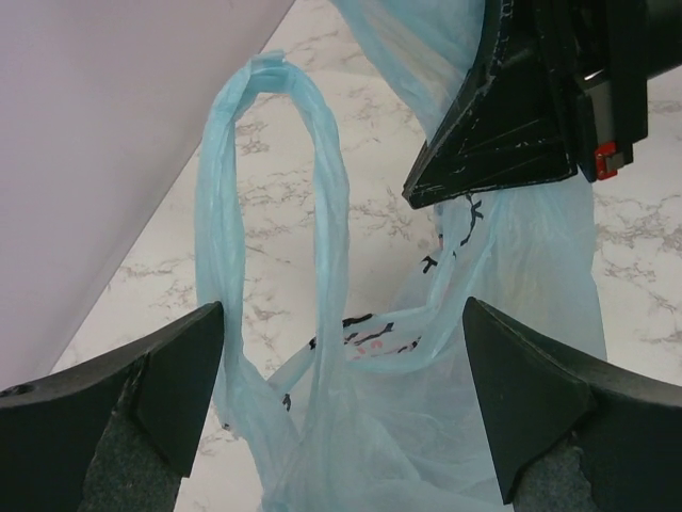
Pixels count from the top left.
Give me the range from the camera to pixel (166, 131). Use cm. 64.9 cm.
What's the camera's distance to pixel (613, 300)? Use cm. 39.9 cm.
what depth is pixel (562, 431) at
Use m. 0.082 m.
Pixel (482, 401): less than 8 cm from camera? No.
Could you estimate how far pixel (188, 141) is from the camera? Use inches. 27.1 in.
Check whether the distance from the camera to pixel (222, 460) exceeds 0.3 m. Yes.
